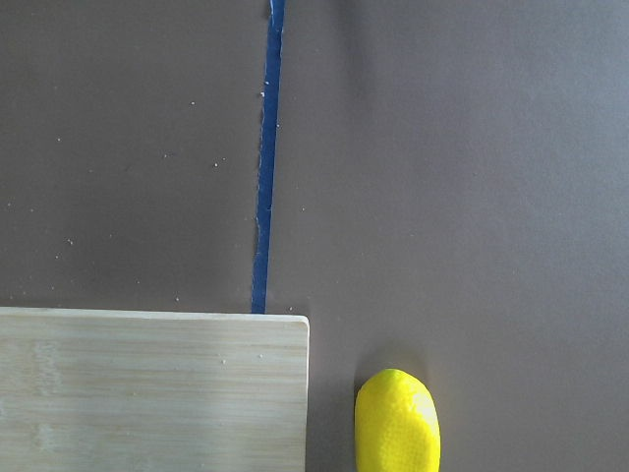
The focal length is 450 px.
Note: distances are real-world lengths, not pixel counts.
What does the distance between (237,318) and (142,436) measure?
101mm

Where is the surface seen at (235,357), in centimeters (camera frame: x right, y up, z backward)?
(-5.3, -8.2, -30.3)

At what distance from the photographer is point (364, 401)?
0.979 ft

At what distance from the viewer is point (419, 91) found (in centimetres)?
30.5

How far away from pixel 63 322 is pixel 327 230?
0.184 meters

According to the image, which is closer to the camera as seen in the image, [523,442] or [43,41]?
[43,41]

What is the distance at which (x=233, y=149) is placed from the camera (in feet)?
1.002

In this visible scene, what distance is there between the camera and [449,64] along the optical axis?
30.5 cm

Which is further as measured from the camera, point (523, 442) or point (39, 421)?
point (523, 442)

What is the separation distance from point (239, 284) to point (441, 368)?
0.153 m

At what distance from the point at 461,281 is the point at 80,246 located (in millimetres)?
263

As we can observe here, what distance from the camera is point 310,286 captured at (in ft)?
1.026

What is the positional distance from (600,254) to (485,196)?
0.302 feet

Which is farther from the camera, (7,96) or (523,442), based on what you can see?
(523,442)

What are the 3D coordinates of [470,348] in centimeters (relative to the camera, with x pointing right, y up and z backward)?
(10.9, -8.0, -31.8)

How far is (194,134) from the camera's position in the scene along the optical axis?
304 millimetres

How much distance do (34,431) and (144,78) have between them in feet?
0.807

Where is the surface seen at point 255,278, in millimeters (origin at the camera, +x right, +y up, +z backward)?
(-41, -31, -311)

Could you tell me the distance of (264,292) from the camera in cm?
31.2

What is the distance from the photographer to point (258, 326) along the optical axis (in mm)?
303

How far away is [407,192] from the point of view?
310mm
